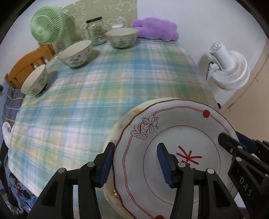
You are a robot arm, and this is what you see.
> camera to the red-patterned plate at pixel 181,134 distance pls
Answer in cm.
12.9 centimeters
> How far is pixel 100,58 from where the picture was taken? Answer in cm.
30.1 centimeters
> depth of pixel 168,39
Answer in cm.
36.3 centimeters
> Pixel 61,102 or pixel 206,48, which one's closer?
pixel 61,102
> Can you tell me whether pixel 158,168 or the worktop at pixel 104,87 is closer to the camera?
pixel 158,168
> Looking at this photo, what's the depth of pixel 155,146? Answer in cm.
12.4 centimeters
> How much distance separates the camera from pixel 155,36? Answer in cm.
36.5 centimeters
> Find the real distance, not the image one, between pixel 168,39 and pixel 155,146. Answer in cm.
48.6 centimeters
